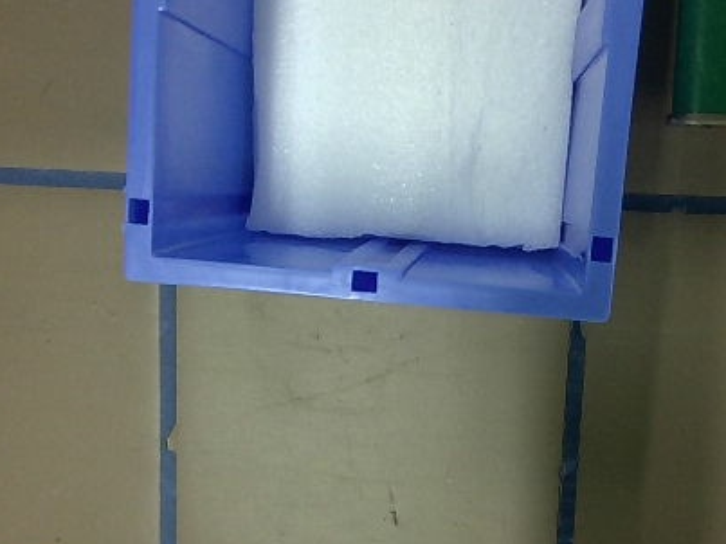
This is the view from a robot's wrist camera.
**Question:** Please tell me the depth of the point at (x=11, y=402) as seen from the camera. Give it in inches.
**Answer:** 20.6 inches

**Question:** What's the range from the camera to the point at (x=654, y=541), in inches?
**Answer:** 18.7 inches

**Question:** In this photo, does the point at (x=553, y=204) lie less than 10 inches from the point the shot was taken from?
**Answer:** Nope

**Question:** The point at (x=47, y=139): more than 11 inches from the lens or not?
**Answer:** Yep

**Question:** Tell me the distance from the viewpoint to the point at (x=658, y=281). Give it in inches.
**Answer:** 18.1 inches

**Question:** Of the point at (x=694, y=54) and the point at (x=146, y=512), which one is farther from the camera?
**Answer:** The point at (x=146, y=512)

